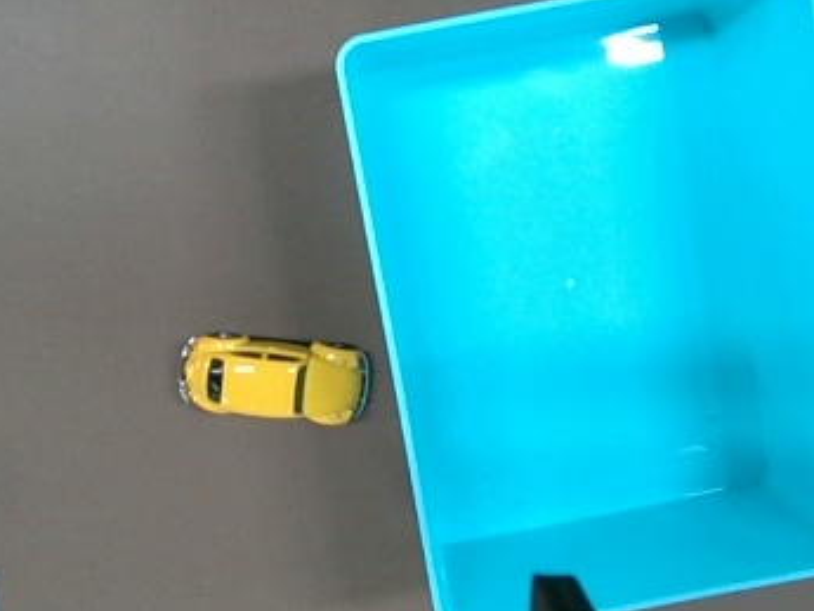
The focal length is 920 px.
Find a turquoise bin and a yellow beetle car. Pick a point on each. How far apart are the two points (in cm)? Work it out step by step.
Turquoise bin: at (600, 194), depth ≈ 55.3 cm
Yellow beetle car: at (244, 376), depth ≈ 53.1 cm
Gap in the image plane ≈ 23.9 cm
Depth gap = 55.3 − 53.1 = 2.2 cm
Total distance = √(gap in the image plane² + depth gap²) = √(23.9² + 2.2²) = 24.0 cm
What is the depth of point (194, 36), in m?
0.54
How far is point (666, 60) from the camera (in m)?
0.55
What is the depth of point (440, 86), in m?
0.54
